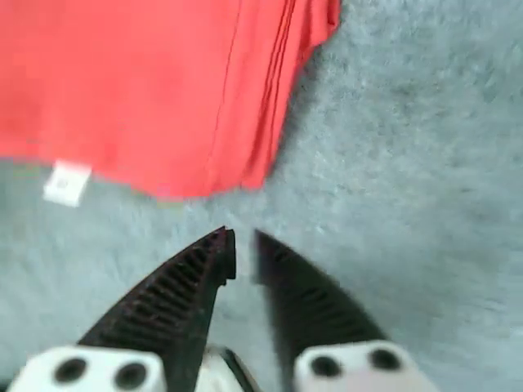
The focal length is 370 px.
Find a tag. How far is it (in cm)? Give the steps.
Position in the image: (66, 184)
Endpoints: (49, 178), (84, 189)
Size in pixels = sqrt((84 - 49)^2 + (189 - 178)^2) = 37 px
Physical size ≈ 2.0 cm
Distance = focal length * physical size / size in pixels = 370 * 2.0 / 37 = 20.0 cm
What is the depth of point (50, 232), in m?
0.214
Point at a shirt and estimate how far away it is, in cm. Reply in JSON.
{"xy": [156, 91], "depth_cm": 18.3}
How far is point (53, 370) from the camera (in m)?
0.072
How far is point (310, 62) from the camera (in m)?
0.177
